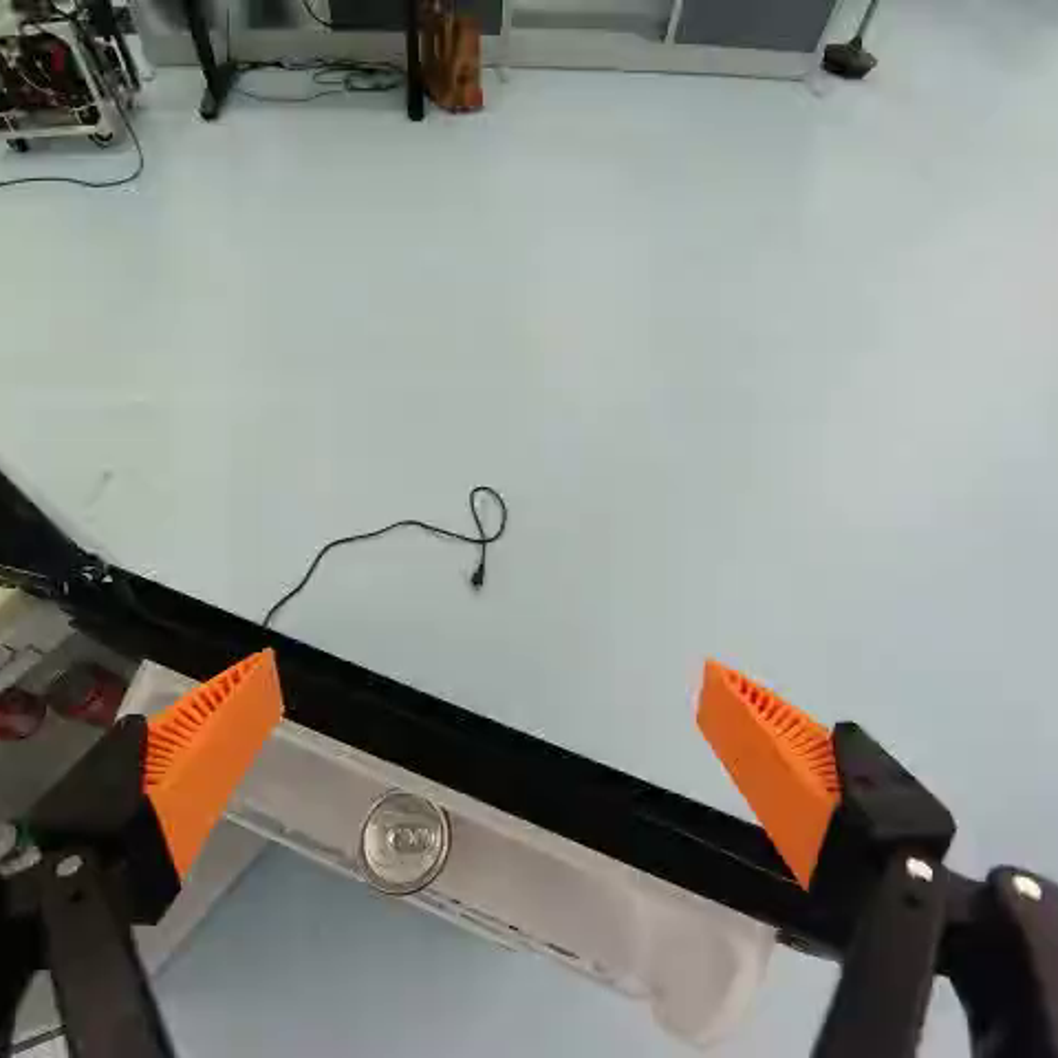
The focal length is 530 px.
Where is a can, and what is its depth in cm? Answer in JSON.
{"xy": [89, 693], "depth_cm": 56.2}
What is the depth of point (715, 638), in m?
1.204
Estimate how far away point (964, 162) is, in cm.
257.0
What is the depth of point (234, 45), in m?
2.465
